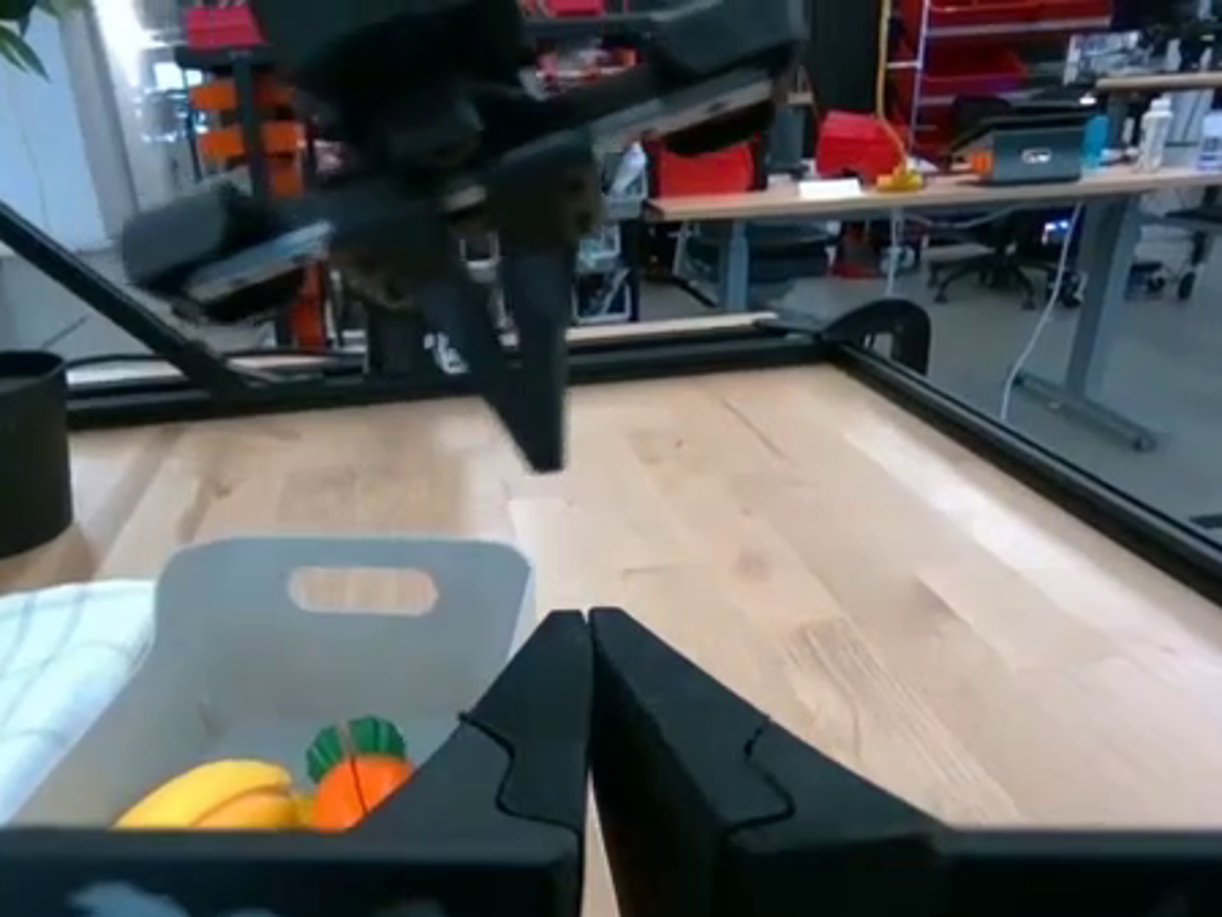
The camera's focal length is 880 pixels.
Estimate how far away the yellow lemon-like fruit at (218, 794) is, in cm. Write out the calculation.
Real size ≈ 4.5 cm
Endpoints: (148, 794), (292, 794)
Size in pixels = 292 - 148 = 144 px
Depth = focal length · real size / size in pixels = 880 · 4.5 / 144 = 27.5 cm
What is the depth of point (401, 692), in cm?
33.7
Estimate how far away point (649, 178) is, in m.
2.07
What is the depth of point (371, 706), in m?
0.34
